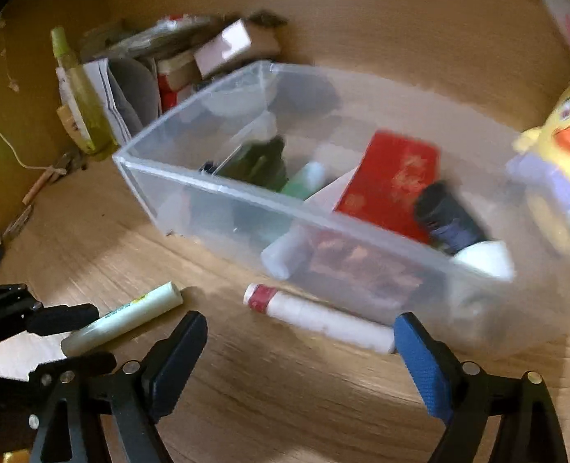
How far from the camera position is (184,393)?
0.112 m

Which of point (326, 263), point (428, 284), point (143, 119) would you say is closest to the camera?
point (428, 284)

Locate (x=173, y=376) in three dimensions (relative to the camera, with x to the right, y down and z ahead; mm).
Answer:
(-39, 48, 70)

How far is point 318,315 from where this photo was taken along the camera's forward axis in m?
0.123

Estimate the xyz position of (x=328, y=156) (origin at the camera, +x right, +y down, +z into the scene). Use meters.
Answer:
(0.039, -0.069, 0.222)

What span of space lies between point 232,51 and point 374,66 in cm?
15.4

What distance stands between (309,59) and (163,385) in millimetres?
329

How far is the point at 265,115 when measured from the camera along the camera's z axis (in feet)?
0.790

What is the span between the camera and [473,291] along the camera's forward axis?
6.5cm

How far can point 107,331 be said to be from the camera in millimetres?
125

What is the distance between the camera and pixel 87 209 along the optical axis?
0.726ft

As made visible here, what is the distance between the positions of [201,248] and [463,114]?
224mm

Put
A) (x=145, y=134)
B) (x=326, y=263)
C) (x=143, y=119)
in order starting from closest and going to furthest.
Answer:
1. (x=326, y=263)
2. (x=145, y=134)
3. (x=143, y=119)

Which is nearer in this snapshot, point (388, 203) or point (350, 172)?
point (388, 203)

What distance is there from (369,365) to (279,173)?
0.134 metres

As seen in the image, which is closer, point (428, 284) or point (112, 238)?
point (428, 284)

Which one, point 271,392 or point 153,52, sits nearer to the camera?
point 271,392

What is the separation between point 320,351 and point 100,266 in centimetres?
18.6

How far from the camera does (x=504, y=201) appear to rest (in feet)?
0.524

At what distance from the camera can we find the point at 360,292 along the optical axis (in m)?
0.109

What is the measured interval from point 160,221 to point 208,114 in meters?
0.089

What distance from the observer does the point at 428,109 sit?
16.0 cm

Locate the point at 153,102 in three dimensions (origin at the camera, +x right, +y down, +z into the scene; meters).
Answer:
(-0.158, -0.155, 0.245)
